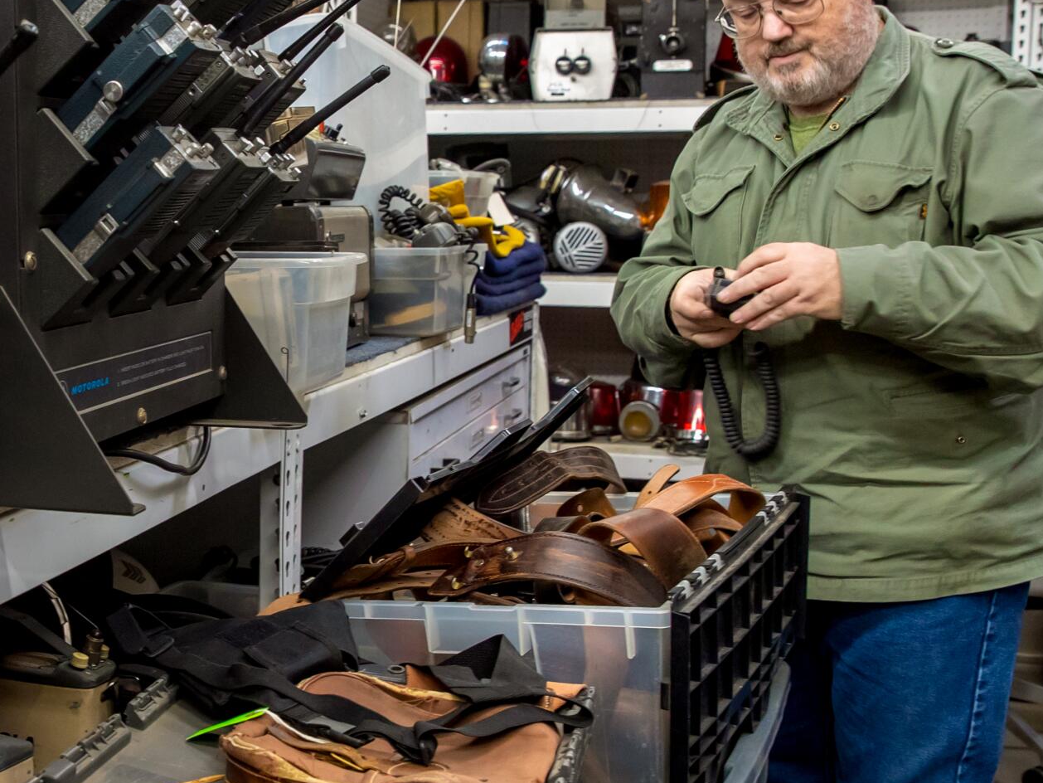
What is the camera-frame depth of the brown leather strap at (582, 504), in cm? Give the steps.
Edges: (556, 511), (616, 513)
Physical span across the view: about 7.9 cm
Span in the image = sqrt((616 - 556)^2 + (513 - 511)^2) = 60 px
Focal length: about 1170 px
Depth = focal length * physical span / span in the image = 1170 * 7.9 / 60 = 154.1 cm
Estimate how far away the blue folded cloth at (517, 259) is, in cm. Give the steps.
Edges: (484, 262), (545, 256)
Physical span across the view: about 13.4 cm
Span in the image = sqrt((545 - 484)^2 + (262 - 256)^2) = 61 px
Depth = focal length * physical span / span in the image = 1170 * 13.4 / 61 = 257.0 cm
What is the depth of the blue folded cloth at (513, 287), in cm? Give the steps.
Edges: (474, 290), (543, 287)
Physical span across the view: about 14.8 cm
Span in the image = sqrt((543 - 474)^2 + (290 - 287)^2) = 69 px
Depth = focal length * physical span / span in the image = 1170 * 14.8 / 69 = 251.0 cm
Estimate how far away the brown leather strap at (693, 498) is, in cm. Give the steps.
Edges: (642, 499), (758, 512)
Physical span across the view: about 14.3 cm
Span in the image = sqrt((758 - 642)^2 + (512 - 499)^2) = 117 px
Depth = focal length * physical span / span in the image = 1170 * 14.3 / 117 = 143.0 cm
